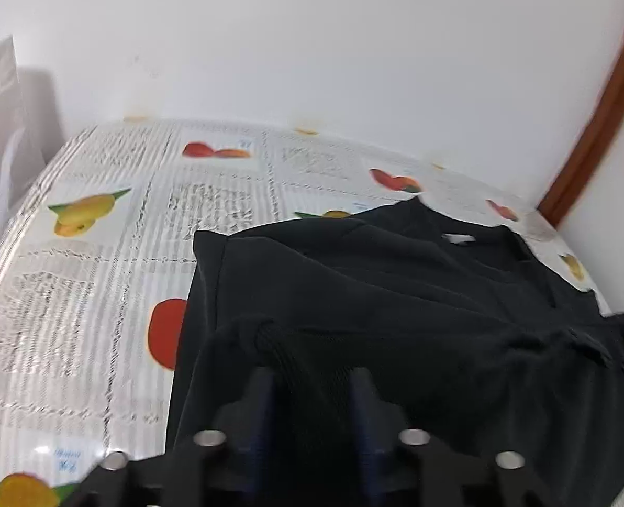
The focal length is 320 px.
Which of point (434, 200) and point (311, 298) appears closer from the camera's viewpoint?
point (311, 298)

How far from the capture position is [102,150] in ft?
1.046

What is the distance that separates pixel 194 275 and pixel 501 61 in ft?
1.860

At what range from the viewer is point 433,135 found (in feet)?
1.692

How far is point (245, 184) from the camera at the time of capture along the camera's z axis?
1.110ft

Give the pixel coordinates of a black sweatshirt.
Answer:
[421,308]

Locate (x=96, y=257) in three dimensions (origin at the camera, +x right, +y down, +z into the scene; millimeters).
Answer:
(-170, -1, 214)

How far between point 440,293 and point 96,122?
505 millimetres

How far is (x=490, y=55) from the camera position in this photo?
0.401 meters

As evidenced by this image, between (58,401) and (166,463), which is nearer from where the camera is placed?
(166,463)

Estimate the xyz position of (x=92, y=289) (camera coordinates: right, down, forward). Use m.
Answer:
(-0.159, 0.022, 0.194)

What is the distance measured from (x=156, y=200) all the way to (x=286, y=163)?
0.173m

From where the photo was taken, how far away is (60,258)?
202 millimetres

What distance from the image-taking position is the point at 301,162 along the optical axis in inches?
16.03

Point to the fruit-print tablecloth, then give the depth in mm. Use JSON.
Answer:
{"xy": [70, 298], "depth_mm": 183}

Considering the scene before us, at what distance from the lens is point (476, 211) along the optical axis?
18.83 inches

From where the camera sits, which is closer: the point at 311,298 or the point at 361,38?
the point at 311,298

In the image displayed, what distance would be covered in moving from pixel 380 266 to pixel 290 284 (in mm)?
93

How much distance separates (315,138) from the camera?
475 mm
